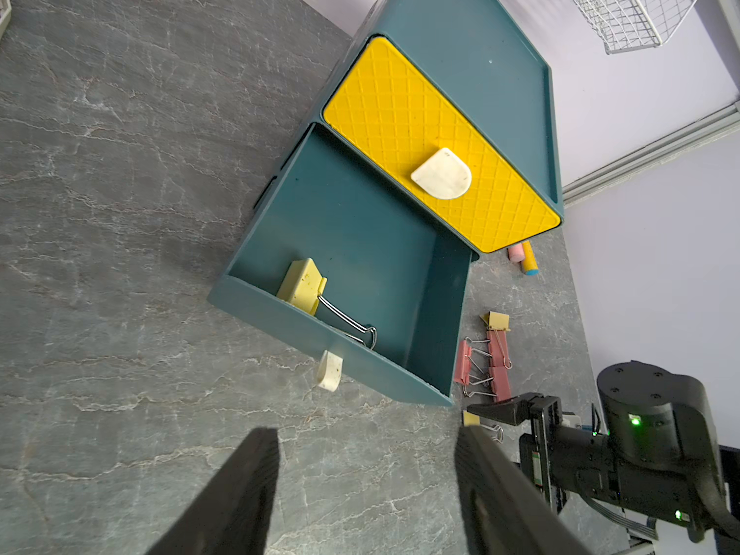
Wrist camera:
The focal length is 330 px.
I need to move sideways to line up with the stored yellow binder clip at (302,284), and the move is 4.5 cm to the left.
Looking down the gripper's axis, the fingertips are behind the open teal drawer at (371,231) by 23.8 cm.
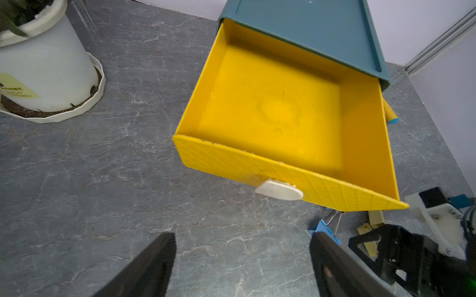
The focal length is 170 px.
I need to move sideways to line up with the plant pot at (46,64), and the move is 28.9 cm to the left.
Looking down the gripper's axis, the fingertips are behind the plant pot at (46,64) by 21.2 cm.
